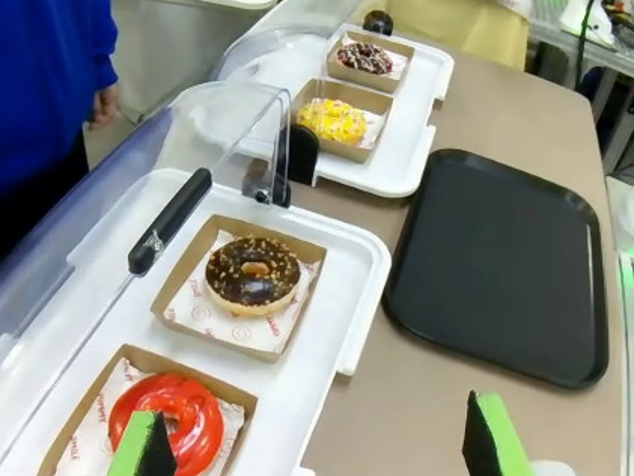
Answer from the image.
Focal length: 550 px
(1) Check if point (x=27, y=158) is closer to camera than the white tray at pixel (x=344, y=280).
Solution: nope
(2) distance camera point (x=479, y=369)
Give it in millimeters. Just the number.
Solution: 518
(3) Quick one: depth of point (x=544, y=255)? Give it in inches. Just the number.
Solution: 25.7
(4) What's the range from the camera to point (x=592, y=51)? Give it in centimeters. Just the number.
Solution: 170.1
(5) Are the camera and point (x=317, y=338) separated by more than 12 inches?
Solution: yep
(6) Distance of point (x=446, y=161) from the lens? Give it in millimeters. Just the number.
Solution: 759
